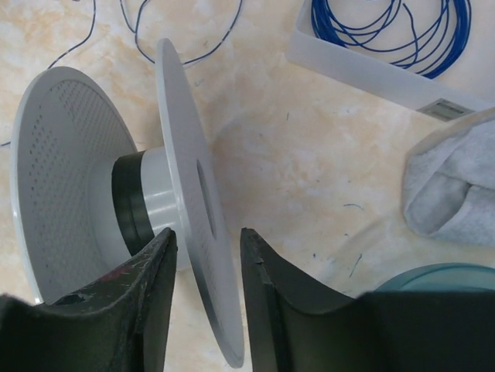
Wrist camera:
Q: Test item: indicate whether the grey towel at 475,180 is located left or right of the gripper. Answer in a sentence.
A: The lateral correction needed for the grey towel at 475,180 is to the right.
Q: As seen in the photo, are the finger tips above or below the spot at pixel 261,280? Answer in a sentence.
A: In the photo, the finger tips are above the spot at pixel 261,280.
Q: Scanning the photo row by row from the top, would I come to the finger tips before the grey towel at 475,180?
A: No.
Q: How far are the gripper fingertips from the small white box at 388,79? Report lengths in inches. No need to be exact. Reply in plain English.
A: Straight-line range from the fingertips to the small white box at 388,79: 9 inches.
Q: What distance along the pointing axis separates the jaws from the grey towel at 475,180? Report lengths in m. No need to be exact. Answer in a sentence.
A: Along the gripper's pointing direction, the grey towel at 475,180 lies ahead of the fingertips by 0.11 meters.
